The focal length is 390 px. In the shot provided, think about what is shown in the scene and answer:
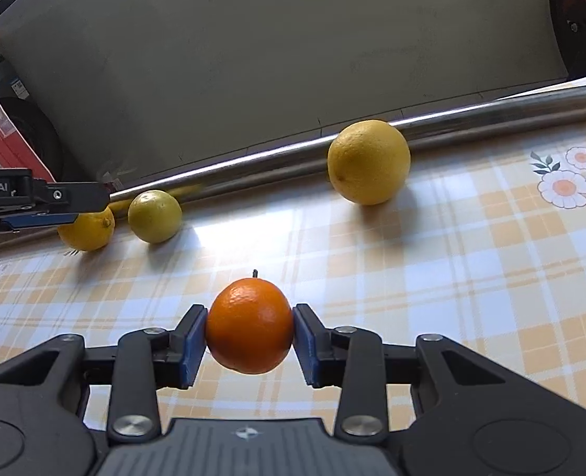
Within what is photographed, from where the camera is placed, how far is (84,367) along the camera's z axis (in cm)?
7.9

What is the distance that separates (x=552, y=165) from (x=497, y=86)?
46.24 inches

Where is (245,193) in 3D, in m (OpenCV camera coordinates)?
(-0.041, -0.039, 0.337)

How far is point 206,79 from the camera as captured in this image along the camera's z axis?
1.285 meters

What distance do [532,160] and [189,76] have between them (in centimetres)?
128.1

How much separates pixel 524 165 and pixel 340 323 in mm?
172

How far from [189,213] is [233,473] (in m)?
0.317

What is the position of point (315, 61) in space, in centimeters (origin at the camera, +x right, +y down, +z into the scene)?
(8.5, -58.1, 120.8)

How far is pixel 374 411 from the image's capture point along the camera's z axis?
65 millimetres

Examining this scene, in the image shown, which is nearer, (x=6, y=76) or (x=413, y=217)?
(x=413, y=217)

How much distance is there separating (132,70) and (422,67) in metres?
1.040

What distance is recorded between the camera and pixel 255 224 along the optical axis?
0.987ft

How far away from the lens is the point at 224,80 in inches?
50.52

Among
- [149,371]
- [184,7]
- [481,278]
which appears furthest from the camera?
[184,7]

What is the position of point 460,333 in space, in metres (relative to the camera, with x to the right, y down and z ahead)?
(0.085, 0.048, 0.180)

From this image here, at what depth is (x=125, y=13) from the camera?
1.109 meters

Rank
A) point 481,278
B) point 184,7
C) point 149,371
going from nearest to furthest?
point 149,371, point 481,278, point 184,7

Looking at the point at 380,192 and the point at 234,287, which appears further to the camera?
the point at 380,192

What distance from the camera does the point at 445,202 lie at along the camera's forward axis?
0.246 metres

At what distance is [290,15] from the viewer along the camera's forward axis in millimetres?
1097

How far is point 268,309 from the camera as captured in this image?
5.03 inches

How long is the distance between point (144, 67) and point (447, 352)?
4.785ft
